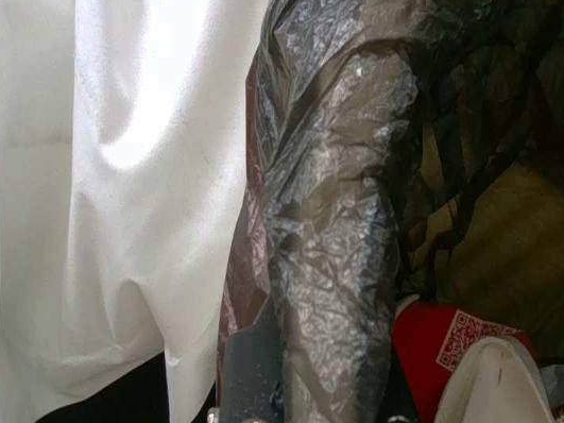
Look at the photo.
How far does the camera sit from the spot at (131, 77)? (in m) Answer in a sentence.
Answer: The spot at (131, 77) appears at a camera distance of 0.242 meters.
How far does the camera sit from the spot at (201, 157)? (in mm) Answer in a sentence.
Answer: Along the camera's viewing axis, the spot at (201, 157) is 248 millimeters out.
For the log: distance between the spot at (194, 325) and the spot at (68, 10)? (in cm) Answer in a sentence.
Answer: The vector from the spot at (194, 325) to the spot at (68, 10) has a length of 12.8 centimeters.
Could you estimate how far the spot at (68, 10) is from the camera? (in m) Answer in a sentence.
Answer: The spot at (68, 10) is at a depth of 0.244 meters.
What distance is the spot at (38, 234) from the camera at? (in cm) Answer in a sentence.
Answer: The camera sees the spot at (38, 234) at a depth of 27.1 centimeters.
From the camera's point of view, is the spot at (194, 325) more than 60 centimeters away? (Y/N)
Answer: N.
